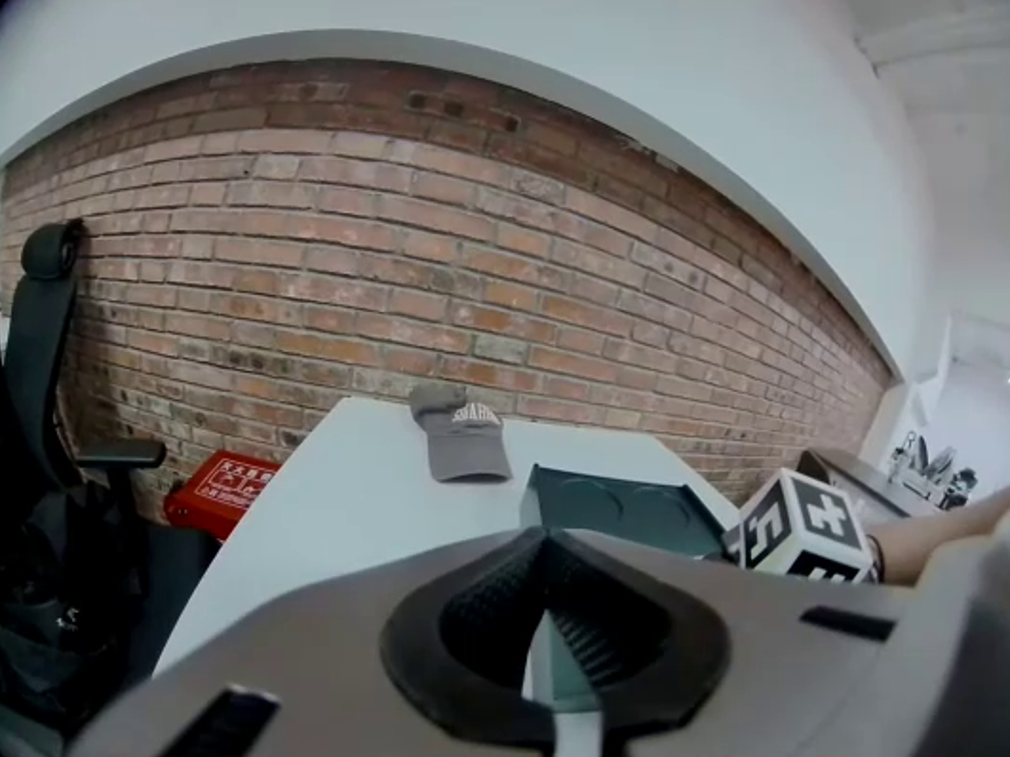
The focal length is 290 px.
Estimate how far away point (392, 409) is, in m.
0.556
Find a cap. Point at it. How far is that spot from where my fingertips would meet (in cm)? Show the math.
Where the fingertips would meet: at (562, 519), depth ~ 11.0 cm
Cap: at (463, 430), depth ~ 43.3 cm
Ahead = object depth - fingertip depth = 43.3 - 11.0 = 32.3 cm
Right of the fingertips ~ -13.1 cm
Down from the fingertips ~ 1.3 cm
Distance = sqrt(ahead**2 + right**2 + down**2) = sqrt(32.3**2 + (-13.1)**2 + 1.3**2) = 34.9 cm
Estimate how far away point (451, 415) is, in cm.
44.9
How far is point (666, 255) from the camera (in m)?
0.638
